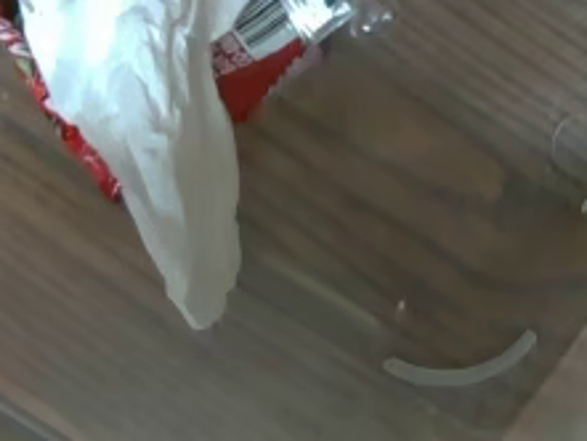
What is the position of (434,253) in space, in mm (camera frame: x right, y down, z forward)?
(35, 8, 210)

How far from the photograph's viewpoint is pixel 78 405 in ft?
0.78

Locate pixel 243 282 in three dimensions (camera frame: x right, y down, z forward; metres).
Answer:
(-0.012, 0.016, 0.222)

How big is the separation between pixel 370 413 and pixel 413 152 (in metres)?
0.07

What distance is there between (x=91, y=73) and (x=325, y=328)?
8.7 cm

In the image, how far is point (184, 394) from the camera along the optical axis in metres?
0.23

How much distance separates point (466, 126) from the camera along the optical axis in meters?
0.20

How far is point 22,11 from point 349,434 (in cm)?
12.5

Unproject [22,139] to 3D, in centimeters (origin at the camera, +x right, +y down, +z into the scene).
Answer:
(-6.6, -2.0, 22.8)

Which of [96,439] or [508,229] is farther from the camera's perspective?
[96,439]

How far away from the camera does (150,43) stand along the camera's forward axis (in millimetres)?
168

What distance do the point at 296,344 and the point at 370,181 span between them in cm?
4.6

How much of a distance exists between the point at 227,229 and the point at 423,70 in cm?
6.5

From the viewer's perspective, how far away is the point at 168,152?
16.4 centimetres

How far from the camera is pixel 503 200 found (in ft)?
0.67

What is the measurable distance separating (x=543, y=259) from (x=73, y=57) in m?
0.12

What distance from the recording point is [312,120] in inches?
8.35

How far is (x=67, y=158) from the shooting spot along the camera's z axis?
0.23m

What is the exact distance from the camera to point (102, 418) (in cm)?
23.5

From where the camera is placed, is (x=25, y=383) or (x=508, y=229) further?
(x=25, y=383)
